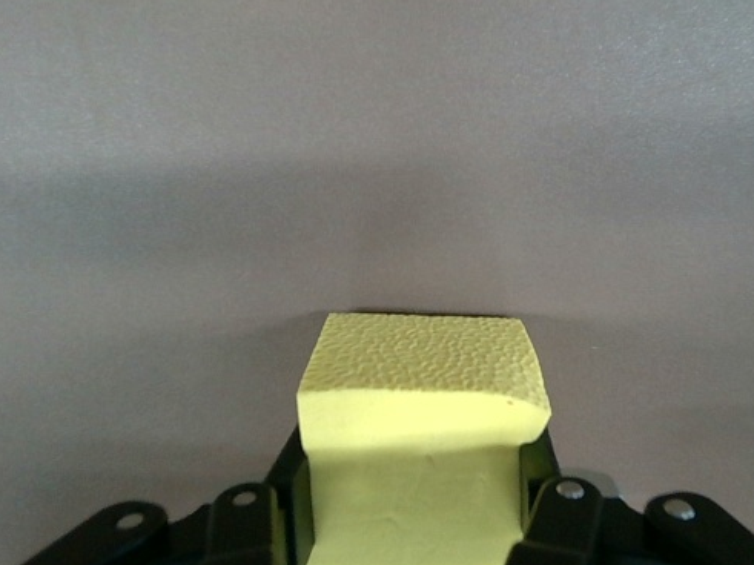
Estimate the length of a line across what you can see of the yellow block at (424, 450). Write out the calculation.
Actual size ≈ 4.8 cm
Opposite edges: (306, 450), (516, 450)
Size in the image = 516 − 306 = 210 px
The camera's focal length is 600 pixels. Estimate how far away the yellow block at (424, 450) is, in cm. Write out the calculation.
Distance from the camera = focal length × actual size / size in the image = 600 × 4.8 / 210 = 13.7 cm
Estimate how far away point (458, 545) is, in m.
0.14
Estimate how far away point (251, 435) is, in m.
0.20
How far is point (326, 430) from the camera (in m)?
0.13
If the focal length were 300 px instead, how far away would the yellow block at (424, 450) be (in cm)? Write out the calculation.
Distance from the camera = focal length × actual size / size in the image = 300 × 4.8 / 210 = 6.9 cm
